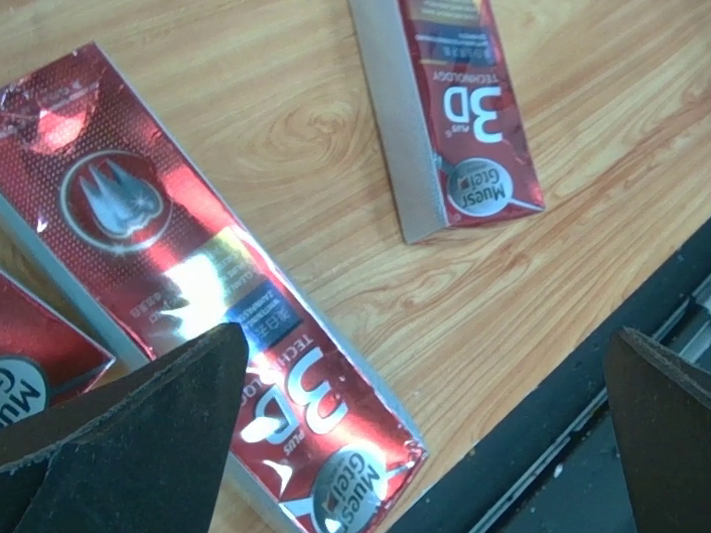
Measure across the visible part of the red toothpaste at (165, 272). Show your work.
Physical span ≈ 19.3 cm
Edge pixels: (7, 85), (377, 521)
Apparent span = sqrt((377 - 7)^2 + (521 - 85)^2) = 572 px
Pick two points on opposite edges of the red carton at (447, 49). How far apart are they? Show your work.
Physical span ≈ 6.6 cm
Edge pixels: (365, 69), (498, 37)
Apparent span = sqrt((498 - 365)^2 + (69 - 37)^2) = 137 px
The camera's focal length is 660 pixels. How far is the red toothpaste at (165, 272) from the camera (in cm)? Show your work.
Distance = focal length * physical span / apparent span = 660 * 19.3 / 572 = 22.3 cm
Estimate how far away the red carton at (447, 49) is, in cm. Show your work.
Distance = focal length * physical span / apparent span = 660 * 6.6 / 137 = 31.8 cm
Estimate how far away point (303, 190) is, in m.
0.293
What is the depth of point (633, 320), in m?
0.400
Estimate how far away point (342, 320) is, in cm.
28.9
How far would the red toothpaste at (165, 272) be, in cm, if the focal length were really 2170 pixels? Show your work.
Distance = focal length * physical span / apparent span = 2170 * 19.3 / 572 = 73.2 cm
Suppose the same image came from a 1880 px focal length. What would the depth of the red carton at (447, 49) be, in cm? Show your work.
Distance = focal length * physical span / apparent span = 1880 * 6.6 / 137 = 90.6 cm
